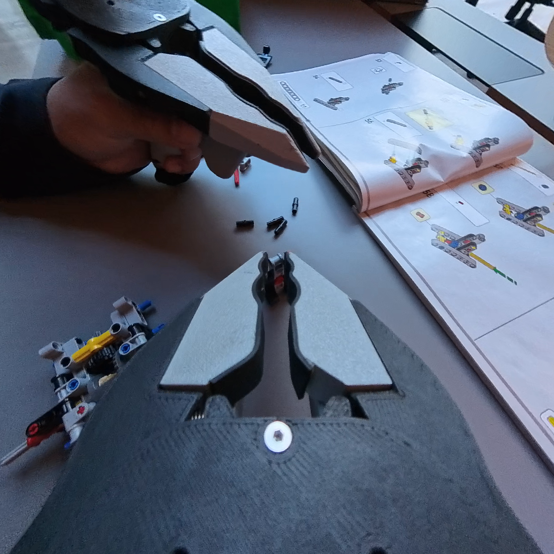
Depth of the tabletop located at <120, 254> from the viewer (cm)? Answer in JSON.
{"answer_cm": 20.2}
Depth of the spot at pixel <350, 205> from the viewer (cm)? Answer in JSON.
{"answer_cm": 22.3}
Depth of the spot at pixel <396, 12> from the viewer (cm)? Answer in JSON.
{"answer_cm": 42.5}
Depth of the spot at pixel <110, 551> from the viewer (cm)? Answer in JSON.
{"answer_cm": 3.6}
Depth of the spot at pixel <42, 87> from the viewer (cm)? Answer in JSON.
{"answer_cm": 17.4}
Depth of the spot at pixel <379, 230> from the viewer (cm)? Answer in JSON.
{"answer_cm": 20.5}
